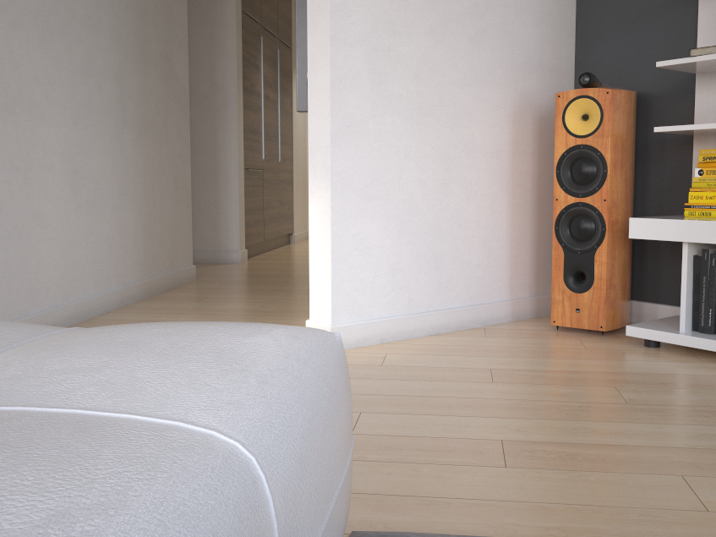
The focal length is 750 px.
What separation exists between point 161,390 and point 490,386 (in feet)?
5.62

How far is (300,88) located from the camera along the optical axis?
2.91 meters

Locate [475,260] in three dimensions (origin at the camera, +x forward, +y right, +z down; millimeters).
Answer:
(3276, 515, -37)

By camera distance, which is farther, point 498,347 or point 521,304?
point 521,304

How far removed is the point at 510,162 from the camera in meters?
3.35

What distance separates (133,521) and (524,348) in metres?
2.50

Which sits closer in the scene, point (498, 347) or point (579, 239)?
point (498, 347)

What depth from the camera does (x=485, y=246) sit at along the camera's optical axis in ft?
10.8

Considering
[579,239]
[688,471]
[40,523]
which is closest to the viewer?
[40,523]

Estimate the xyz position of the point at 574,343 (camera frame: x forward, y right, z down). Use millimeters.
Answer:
(2961, 855, 297)

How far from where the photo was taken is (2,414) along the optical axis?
0.68m

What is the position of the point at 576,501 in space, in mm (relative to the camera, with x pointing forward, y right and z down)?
(1501, 435, 464)

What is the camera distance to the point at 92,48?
11.6 ft

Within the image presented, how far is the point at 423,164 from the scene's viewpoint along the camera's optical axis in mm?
3043

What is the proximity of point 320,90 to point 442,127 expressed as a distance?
0.58m

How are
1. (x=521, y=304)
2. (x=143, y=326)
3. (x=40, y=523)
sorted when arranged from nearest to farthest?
(x=40, y=523) → (x=143, y=326) → (x=521, y=304)

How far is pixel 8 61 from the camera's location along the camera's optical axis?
2893mm

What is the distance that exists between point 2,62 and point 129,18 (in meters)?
1.21

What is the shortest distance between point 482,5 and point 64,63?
184 cm

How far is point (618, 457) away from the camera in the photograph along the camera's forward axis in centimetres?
174

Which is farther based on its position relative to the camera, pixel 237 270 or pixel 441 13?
pixel 237 270

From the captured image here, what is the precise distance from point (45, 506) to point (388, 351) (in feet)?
7.79

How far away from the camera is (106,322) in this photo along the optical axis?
3444 mm
